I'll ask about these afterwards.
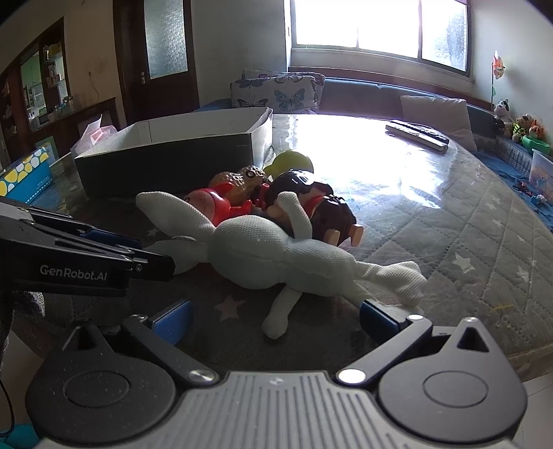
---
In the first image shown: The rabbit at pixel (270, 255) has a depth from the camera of 16.2 cm.
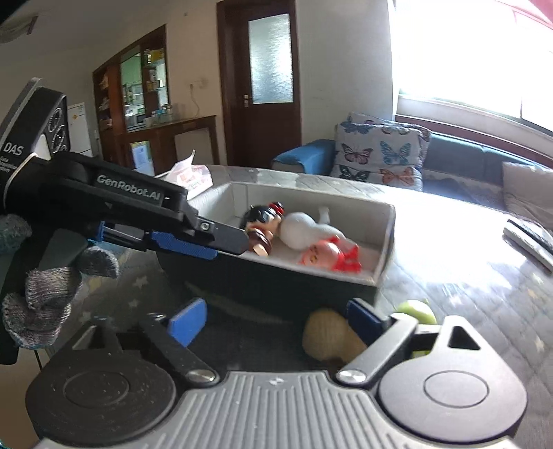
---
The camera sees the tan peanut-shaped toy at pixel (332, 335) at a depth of 19.3 cm.
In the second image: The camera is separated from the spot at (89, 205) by 10.6 cm.
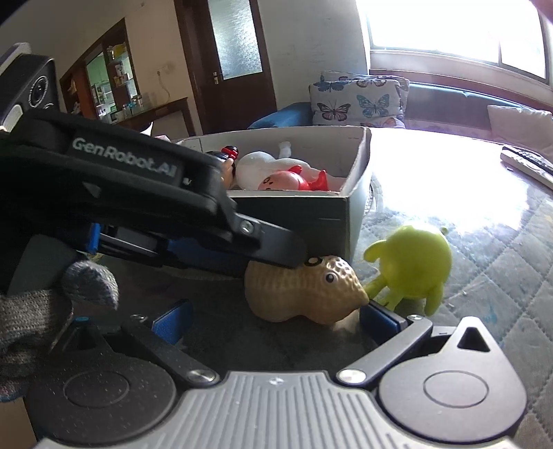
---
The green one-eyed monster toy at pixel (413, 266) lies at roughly 13.2 cm from the camera.
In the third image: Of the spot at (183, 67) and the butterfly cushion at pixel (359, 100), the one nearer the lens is the butterfly cushion at pixel (359, 100).
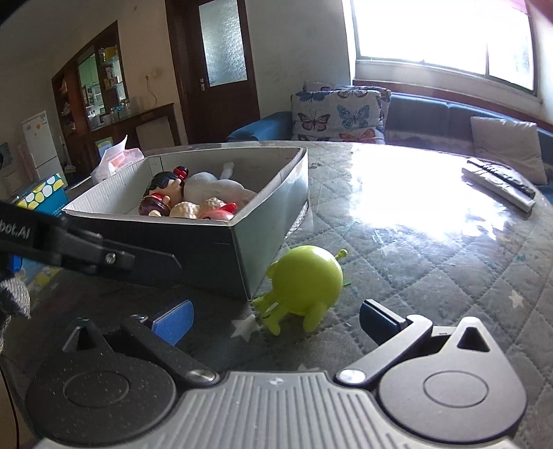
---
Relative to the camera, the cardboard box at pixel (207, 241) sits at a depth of 17.3 cm.
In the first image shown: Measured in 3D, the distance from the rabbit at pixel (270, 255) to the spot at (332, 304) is 5.7 cm.
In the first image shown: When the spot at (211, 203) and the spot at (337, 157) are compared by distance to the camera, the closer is the spot at (211, 203).
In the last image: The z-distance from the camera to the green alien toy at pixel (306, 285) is 15.9 cm.
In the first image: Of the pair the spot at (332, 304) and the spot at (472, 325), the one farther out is the spot at (332, 304).
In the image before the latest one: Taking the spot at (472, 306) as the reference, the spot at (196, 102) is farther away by 206.4 cm.
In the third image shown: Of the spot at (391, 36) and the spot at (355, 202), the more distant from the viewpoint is the spot at (391, 36).
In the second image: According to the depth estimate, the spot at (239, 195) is 44.6 cm from the camera.
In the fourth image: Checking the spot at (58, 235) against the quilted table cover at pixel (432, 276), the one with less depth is the spot at (58, 235).
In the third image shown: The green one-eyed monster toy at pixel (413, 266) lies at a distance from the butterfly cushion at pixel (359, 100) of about 156.1 cm.
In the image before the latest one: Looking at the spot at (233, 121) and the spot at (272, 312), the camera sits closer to the spot at (272, 312).
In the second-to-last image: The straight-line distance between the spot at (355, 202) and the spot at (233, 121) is 256.0 cm.
